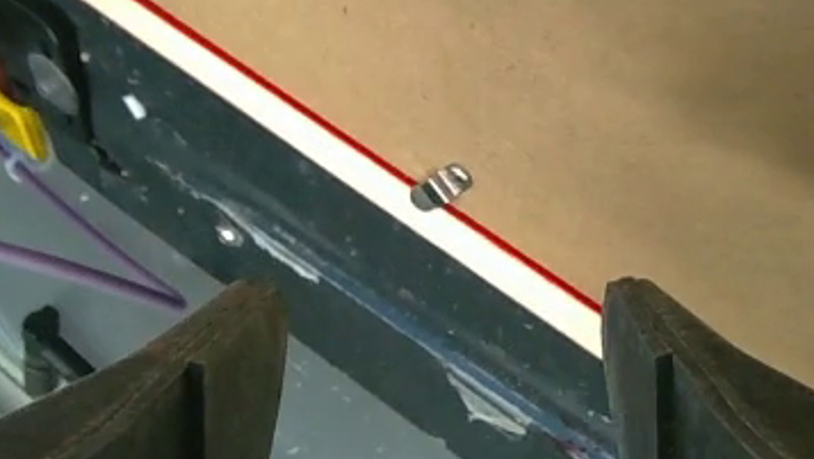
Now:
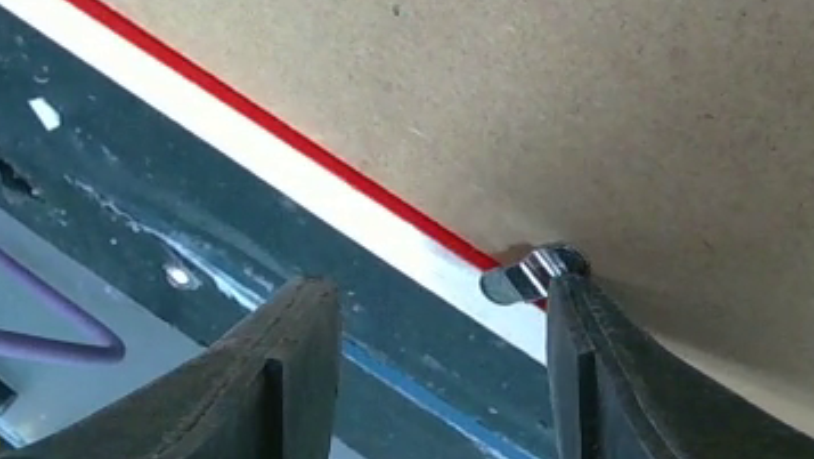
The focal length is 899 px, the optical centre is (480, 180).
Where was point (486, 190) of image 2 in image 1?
[411, 132]
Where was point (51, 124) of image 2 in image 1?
[138, 115]
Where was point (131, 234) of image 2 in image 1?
[192, 202]
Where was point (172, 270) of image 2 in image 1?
[222, 230]
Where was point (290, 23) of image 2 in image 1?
[289, 23]
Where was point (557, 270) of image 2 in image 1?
[452, 184]
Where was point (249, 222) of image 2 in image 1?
[277, 185]
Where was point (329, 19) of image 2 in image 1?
[311, 19]
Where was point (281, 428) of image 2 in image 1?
on the gripper
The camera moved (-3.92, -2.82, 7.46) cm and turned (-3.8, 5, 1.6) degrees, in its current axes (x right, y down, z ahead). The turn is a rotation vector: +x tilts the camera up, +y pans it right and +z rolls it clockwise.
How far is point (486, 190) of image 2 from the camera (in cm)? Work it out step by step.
Same point in image 1: (411, 132)
Lens distortion: small
Without the rotation = (411, 132) rotated by (3.8, -5, -1.6) degrees = (329, 74)
Shift in x = 329 - 486 = -157 px
Pixels from centre = 329 - 480 = -151 px
Depth = (focal length * move right - pixels from centre * move ahead) / shift = (899 * (-3.92) - (-151) * 7.46) / (-157) = (-3524.08 - (-1126.46)) / (-157) = -2397.62 / (-157) = 15.3 cm
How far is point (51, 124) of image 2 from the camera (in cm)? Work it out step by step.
Same point in image 1: (138, 115)
Lens distortion: small
Without the rotation = (138, 115) rotated by (3.8, -5, -1.6) degrees = (39, 62)
Shift in y = 62 - 124 = -62 px
Pixels from centre = 62 - 180 = -118 px
Depth = (focal length * move down - pixels from centre * move ahead) / shift = (899 * (-2.82) - (-118) * 7.46) / (-62) = (-2535.18 - (-880.28)) / (-62) = -1654.9 / (-62) = 26.7 cm
